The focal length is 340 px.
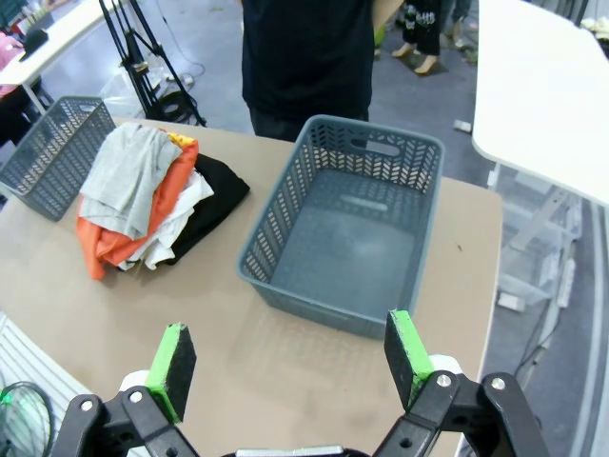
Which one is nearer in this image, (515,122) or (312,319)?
(312,319)

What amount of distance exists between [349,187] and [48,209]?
2.143 feet

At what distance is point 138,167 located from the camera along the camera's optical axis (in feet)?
1.537

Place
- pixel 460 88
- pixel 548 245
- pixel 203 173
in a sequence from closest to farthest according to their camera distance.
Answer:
pixel 203 173 < pixel 548 245 < pixel 460 88

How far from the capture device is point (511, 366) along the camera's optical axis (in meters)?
1.206

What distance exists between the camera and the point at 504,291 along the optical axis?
1.343m

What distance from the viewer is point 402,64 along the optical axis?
7.279 ft

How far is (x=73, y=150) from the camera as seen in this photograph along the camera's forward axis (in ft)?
2.117

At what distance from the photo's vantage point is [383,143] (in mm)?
543

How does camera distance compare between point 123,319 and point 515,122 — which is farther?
point 515,122

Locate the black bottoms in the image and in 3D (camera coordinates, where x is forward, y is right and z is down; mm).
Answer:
[216,195], at (599, -157, -72)

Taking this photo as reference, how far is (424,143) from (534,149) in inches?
14.08

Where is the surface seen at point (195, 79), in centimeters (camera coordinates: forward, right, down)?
(236.4, -83.5, -118.9)

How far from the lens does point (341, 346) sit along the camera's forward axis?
489 millimetres

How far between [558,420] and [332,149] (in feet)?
4.768

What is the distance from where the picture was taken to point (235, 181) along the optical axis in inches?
24.36

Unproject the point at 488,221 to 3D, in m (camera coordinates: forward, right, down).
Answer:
(0.565, 0.327, -0.027)

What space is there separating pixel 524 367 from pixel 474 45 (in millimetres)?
2436
